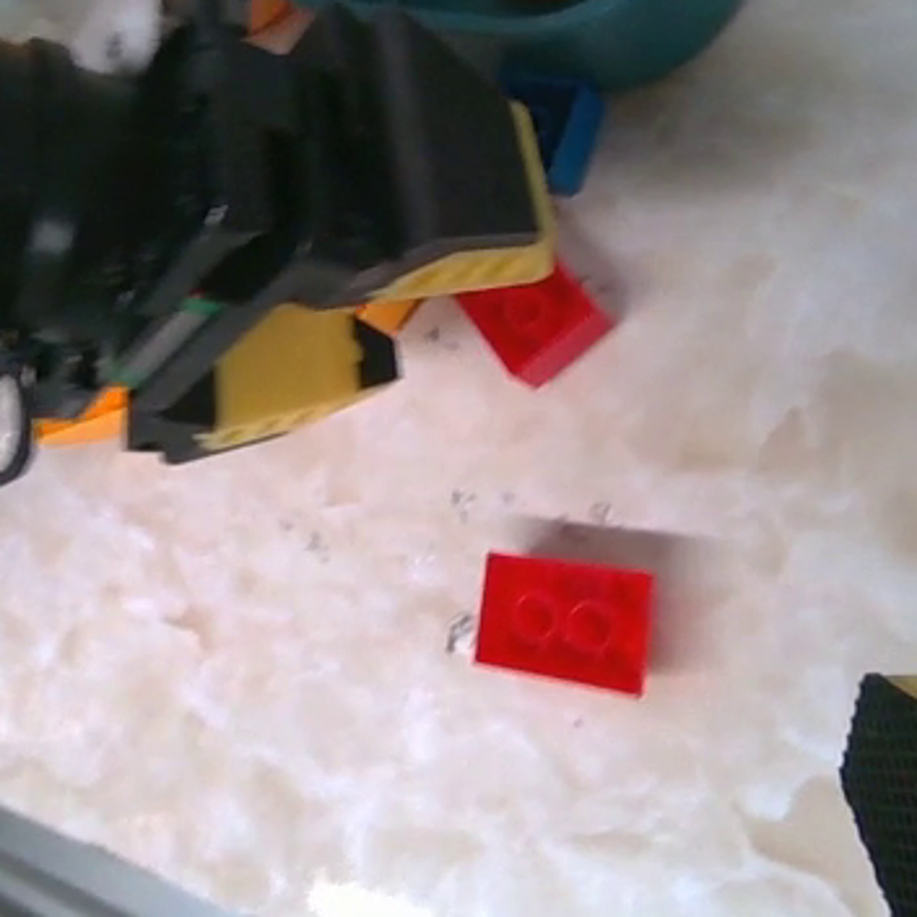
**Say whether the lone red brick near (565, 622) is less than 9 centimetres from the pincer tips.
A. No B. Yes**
A.

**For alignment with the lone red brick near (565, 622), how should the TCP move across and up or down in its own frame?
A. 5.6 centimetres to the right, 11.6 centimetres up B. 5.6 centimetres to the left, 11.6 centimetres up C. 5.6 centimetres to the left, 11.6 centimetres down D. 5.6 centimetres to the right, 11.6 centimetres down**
D.

